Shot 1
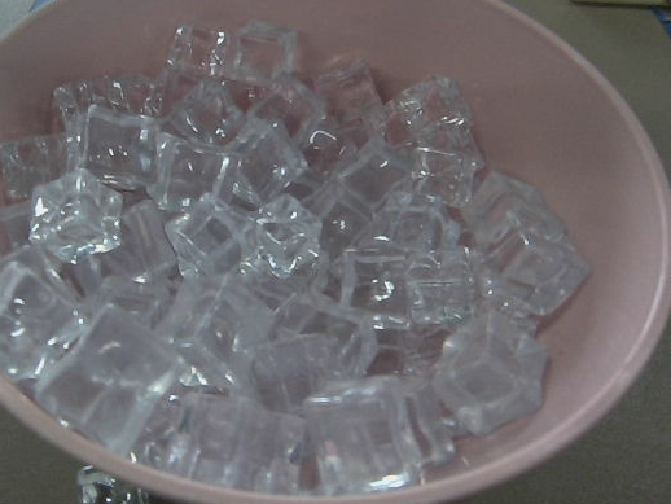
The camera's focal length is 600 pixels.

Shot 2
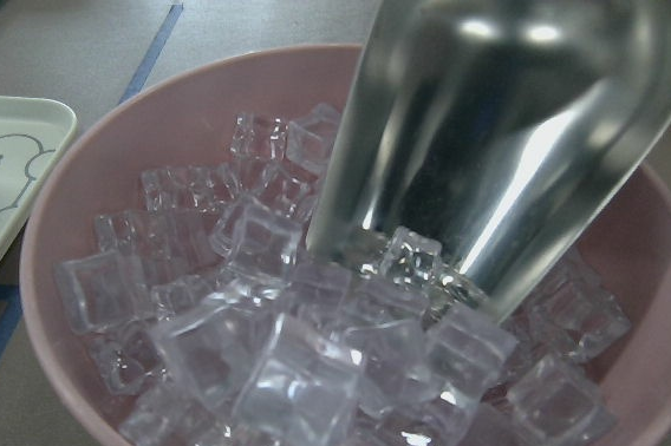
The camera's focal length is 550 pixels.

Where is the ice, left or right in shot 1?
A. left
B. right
A
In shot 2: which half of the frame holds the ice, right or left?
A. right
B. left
A
